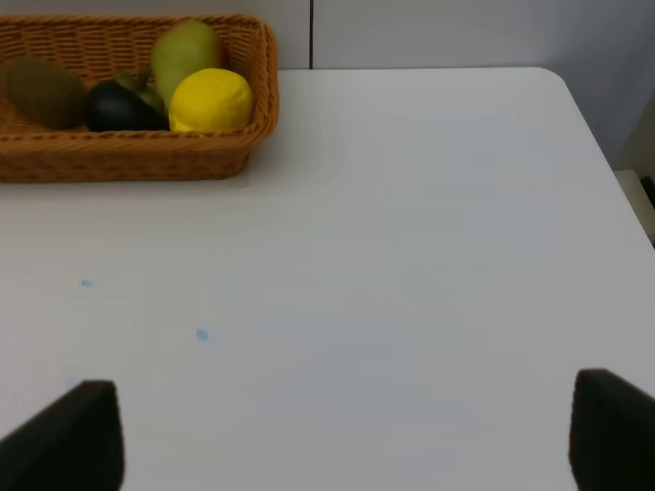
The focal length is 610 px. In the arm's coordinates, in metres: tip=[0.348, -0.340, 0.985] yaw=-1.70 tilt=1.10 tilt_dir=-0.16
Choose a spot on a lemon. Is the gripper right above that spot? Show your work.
Lemon: at (212, 99)
Spot straight below the gripper: below the image
Error right in the image ≈ -0.086 m
Error up in the image ≈ 0.369 m
Image right, in the arm's axes = (cos(yaw), sin(yaw)) = (cos(-1.70), sin(-1.70)) = (-0.129, -0.992)
Image up, in the arm's axes = (-sin(yaw), cos(yaw)) = (0.992, -0.129)
Move = error right × image right + error up × image up = -0.086 × (-0.129, -0.992) + 0.369 × (0.992, -0.129) = (0.377, 0.038) m
Target = tip + move = (0.348, -0.340) + (0.377, 0.038) = (0.725, -0.302) m
Length of the move = √(0.377² + 0.038²) = 0.379 m
Lined up (within 0.02 m)? 0.379 ≥ 0.02, so no
